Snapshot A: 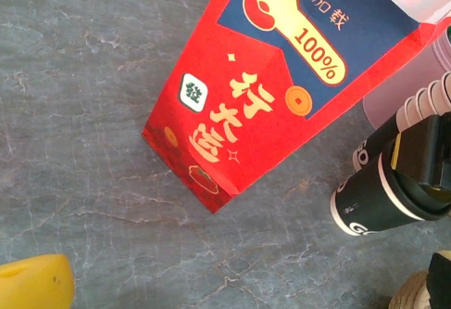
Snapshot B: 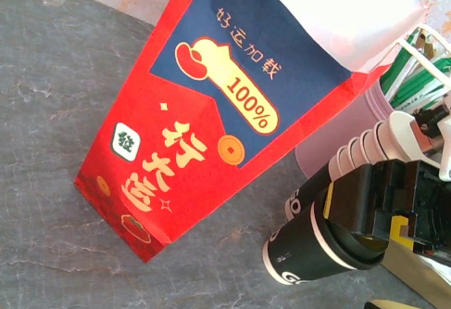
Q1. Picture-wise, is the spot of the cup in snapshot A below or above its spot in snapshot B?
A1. Above.

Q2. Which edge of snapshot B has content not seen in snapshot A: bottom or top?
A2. Top.

